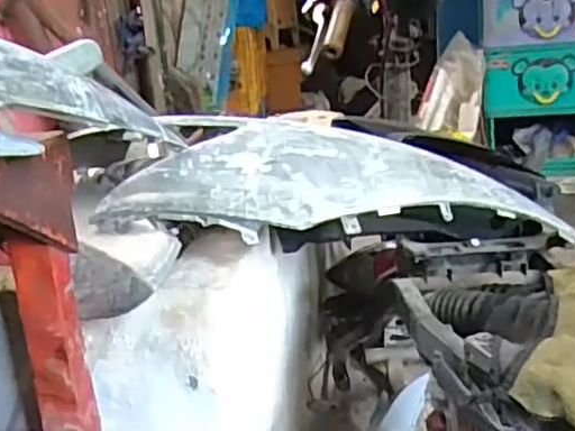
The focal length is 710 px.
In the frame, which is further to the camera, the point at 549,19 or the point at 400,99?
the point at 549,19

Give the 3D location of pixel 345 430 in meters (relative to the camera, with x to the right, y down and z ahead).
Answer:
(0.107, 0.398, 1.308)

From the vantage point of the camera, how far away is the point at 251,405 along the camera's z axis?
93.2cm

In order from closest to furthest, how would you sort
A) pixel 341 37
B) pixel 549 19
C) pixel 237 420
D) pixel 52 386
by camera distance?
pixel 52 386 → pixel 237 420 → pixel 341 37 → pixel 549 19

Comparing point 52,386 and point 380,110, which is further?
point 380,110

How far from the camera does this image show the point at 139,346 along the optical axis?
0.86 m

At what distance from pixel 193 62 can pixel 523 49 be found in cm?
119.8

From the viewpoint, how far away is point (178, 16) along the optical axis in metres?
2.77

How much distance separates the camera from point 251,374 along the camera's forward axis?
927mm

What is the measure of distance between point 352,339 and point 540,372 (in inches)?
27.53

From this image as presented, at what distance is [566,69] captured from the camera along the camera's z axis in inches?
88.53

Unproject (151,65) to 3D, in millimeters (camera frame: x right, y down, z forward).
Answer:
(-428, -470, 2218)

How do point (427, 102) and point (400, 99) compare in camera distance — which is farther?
point (427, 102)

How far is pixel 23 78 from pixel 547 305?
583 mm

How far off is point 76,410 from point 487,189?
56.7 centimetres

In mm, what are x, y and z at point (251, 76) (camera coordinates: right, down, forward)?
(-150, -571, 2913)

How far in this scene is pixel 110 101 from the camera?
76.2cm

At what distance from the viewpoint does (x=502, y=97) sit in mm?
2315

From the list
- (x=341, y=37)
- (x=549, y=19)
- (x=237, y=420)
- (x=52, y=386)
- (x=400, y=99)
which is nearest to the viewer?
(x=52, y=386)

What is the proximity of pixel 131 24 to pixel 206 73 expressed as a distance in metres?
0.51

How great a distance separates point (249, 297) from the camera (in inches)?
36.19

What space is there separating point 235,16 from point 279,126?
1969 millimetres

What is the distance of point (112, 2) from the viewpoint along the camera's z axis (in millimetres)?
2164
